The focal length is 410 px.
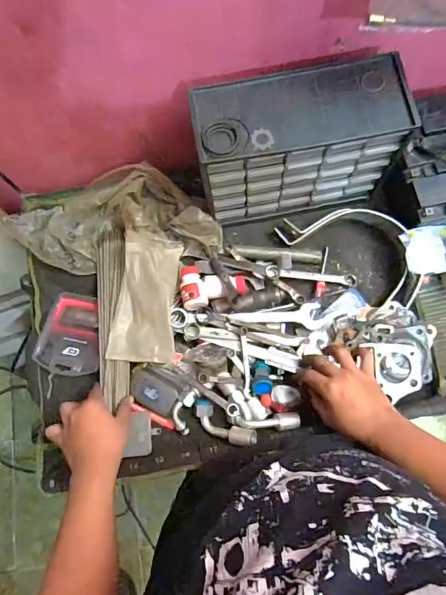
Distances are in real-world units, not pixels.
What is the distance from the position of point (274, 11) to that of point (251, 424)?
56.9cm

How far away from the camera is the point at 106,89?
1.892 feet

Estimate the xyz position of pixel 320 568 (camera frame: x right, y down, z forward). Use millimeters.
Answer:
(59, 165, 249)

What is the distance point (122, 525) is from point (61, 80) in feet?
4.075

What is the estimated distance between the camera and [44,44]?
19.45 inches

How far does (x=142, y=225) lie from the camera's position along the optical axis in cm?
67.7

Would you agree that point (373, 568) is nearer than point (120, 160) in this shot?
Yes

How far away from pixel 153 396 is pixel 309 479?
1.121 ft

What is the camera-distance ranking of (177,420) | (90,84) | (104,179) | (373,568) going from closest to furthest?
1. (373,568)
2. (90,84)
3. (177,420)
4. (104,179)

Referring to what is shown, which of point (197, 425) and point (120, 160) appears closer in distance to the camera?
point (197, 425)

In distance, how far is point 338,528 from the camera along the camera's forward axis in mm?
282

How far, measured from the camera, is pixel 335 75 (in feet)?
1.851

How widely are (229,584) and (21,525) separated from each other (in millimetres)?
1366

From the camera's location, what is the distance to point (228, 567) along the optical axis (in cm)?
29.1

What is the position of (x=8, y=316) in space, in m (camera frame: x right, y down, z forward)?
(-0.611, 0.054, 1.161)

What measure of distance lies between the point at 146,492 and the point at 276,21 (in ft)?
4.277

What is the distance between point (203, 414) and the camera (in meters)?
0.645

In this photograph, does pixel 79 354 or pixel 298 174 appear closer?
pixel 298 174

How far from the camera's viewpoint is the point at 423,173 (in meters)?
0.645

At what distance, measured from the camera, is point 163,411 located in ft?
2.087

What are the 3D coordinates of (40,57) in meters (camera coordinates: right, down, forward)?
(-0.229, -0.301, 0.512)

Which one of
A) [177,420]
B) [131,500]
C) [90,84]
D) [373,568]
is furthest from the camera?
[131,500]

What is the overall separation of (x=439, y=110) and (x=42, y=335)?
74.8 cm
